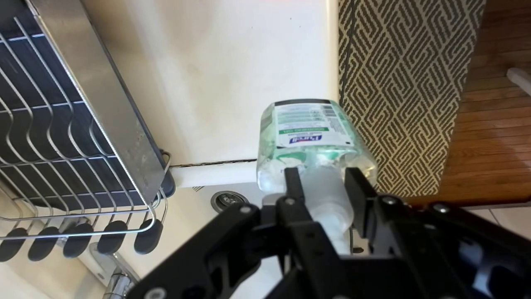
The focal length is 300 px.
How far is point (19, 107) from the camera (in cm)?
40.8
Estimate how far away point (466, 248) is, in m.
0.110
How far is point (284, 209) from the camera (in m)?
0.120
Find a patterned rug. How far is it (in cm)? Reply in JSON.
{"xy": [408, 38], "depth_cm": 130.2}
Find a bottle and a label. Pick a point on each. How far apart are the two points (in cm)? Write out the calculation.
Bottle: pixel (310, 140), depth ≈ 17.4 cm
Label: pixel (308, 123), depth ≈ 19.1 cm
Offset in the image plane ≈ 1.1 cm
Depth offset = 19.1 - 17.4 = 1.7 cm
Straight-line distance = √(offset in the image plane² + depth offset²) = √(1.1² + 1.7²) = 2.0 cm
